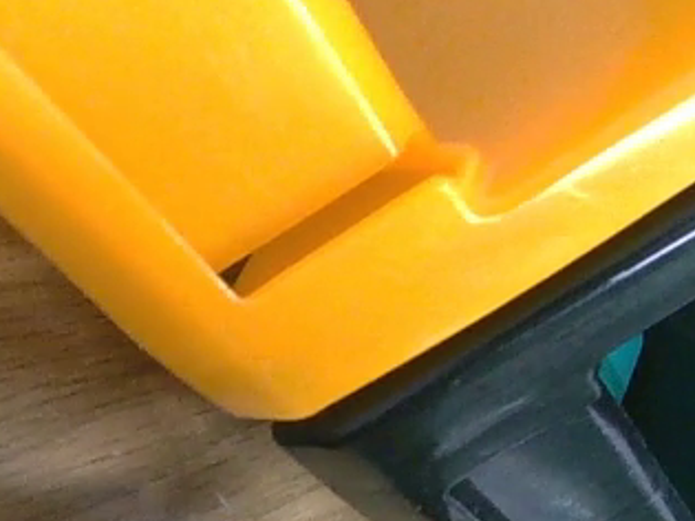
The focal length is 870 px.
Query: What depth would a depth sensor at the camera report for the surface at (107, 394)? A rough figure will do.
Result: about 4 inches
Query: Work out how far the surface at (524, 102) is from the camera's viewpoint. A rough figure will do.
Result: about 3 inches
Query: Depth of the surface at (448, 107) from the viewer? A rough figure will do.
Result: about 3 inches
